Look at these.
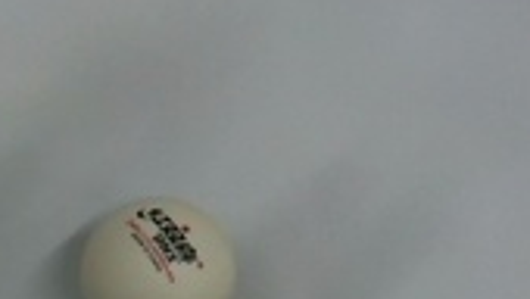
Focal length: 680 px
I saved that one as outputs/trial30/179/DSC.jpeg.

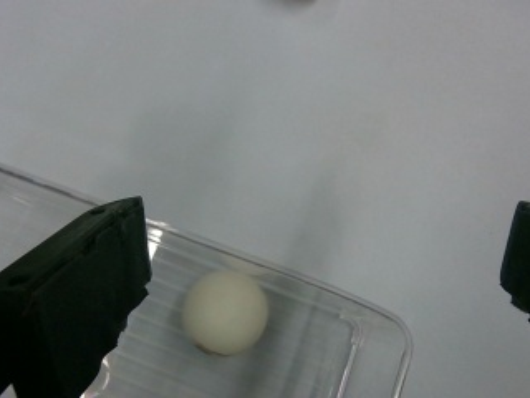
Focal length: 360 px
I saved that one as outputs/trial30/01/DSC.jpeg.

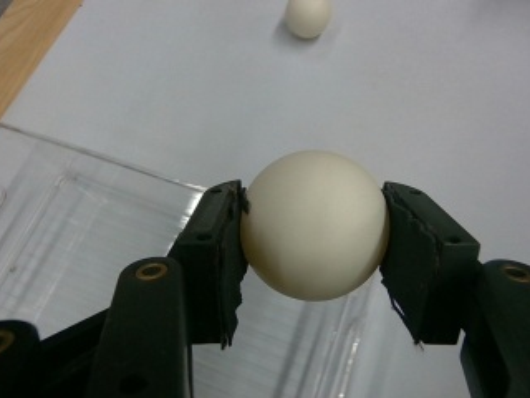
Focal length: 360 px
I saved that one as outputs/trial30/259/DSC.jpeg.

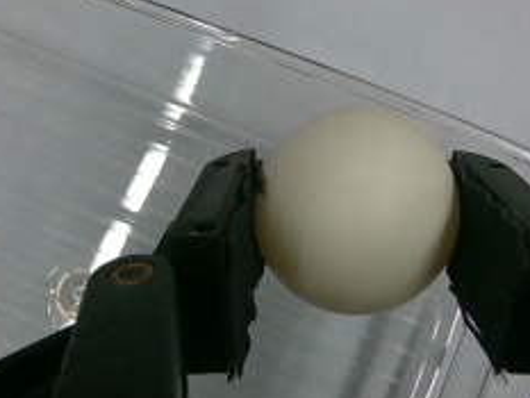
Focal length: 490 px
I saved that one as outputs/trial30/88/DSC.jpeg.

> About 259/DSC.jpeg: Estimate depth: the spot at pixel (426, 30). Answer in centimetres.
Maybe 32.1 cm.
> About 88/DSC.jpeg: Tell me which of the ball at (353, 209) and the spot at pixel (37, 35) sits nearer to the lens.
Pretty sure it's the ball at (353, 209).
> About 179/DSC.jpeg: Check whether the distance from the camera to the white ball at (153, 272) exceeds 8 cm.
yes
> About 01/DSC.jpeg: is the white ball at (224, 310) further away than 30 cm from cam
no
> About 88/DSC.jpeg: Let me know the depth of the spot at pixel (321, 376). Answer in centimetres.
The spot at pixel (321, 376) sits about 17.0 cm away.
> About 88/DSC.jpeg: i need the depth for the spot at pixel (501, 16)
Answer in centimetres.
Roughly 17.7 cm from the viewpoint.
